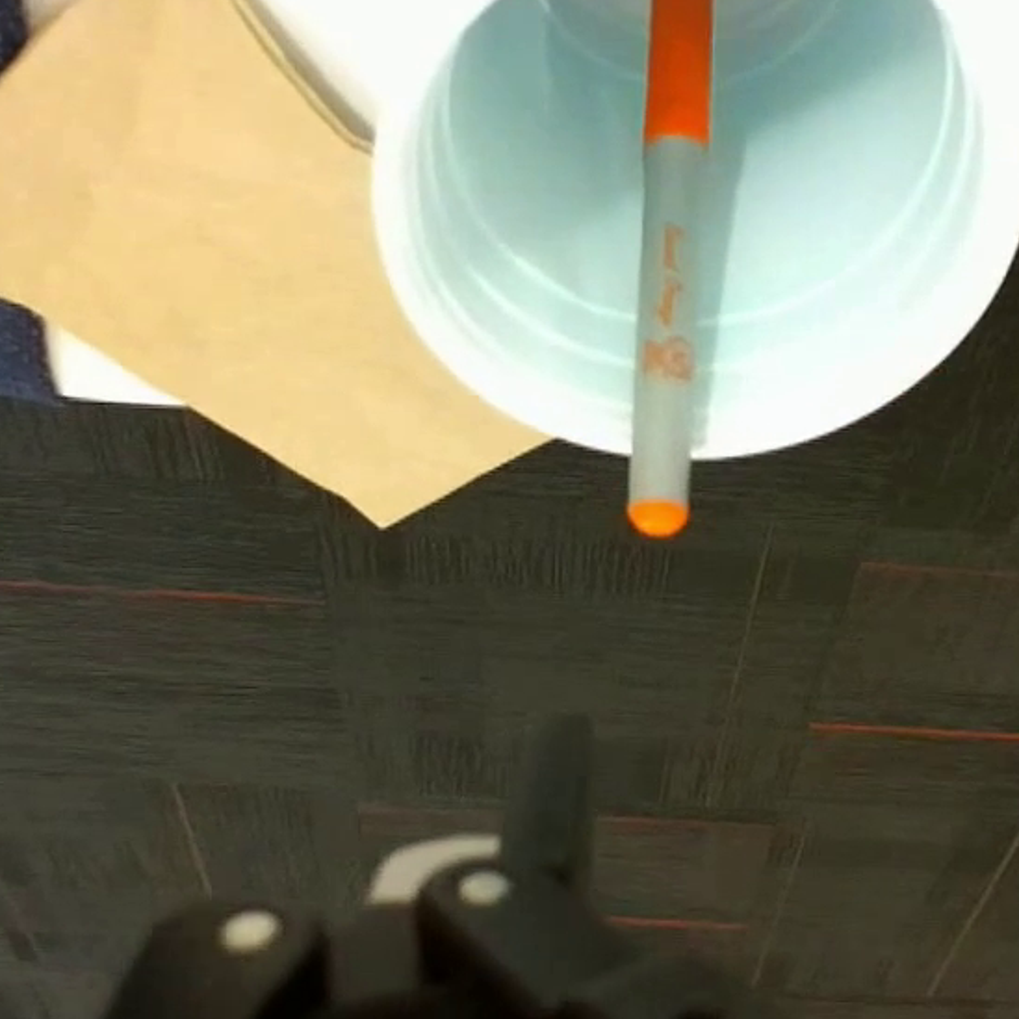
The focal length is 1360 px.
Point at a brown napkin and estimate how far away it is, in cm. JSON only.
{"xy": [141, 193], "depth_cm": 32.1}
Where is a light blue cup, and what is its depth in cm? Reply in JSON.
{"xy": [867, 169], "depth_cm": 23.9}
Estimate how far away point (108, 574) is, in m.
1.553
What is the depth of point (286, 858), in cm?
206.6
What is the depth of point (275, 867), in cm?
208.6
